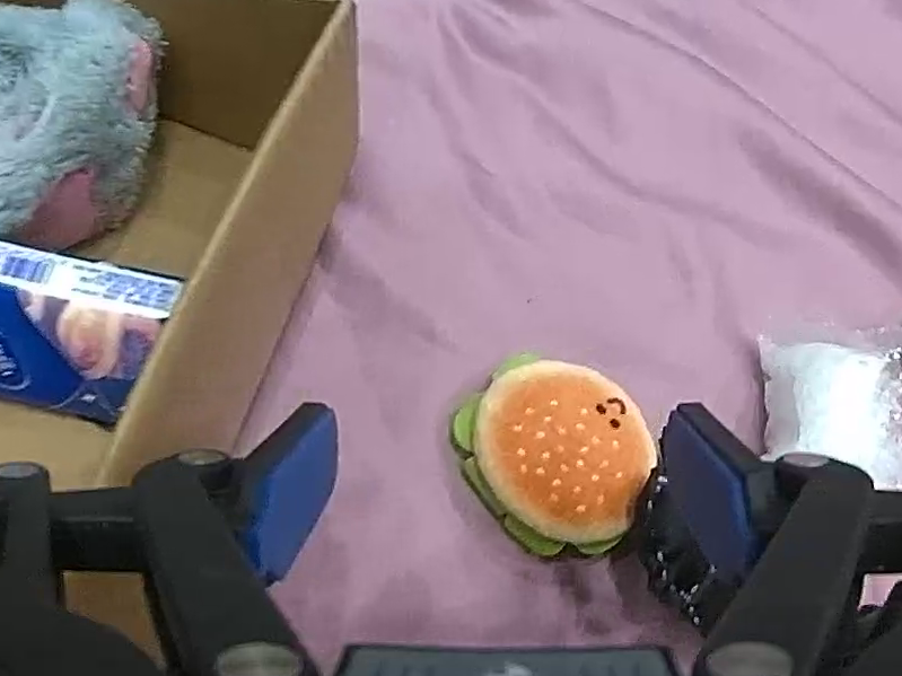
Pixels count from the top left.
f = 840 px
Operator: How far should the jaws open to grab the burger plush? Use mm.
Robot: 56
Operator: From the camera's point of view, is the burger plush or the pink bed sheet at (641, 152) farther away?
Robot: pink bed sheet
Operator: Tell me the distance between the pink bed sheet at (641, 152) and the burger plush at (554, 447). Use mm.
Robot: 131
